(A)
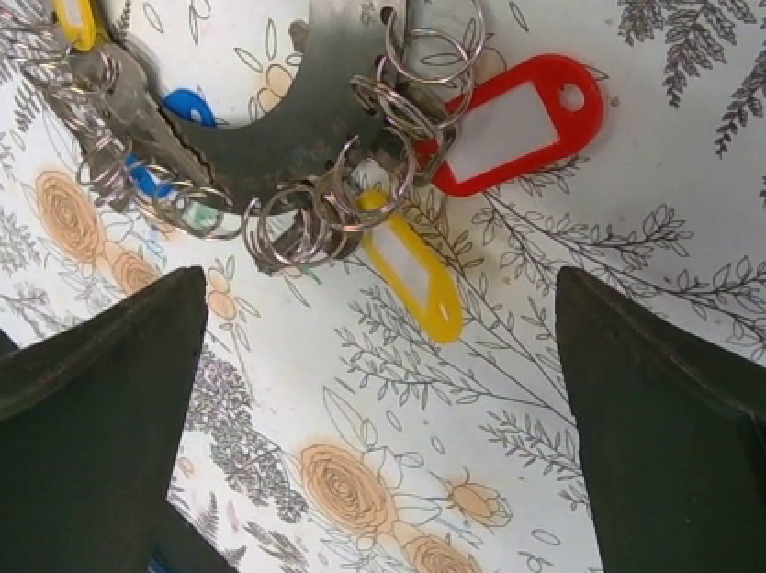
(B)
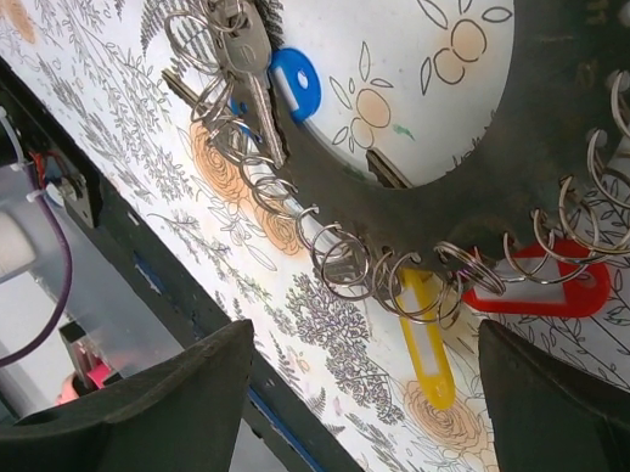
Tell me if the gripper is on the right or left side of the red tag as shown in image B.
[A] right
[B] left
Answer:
[B] left
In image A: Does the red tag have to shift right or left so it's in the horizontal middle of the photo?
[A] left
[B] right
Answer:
[A] left
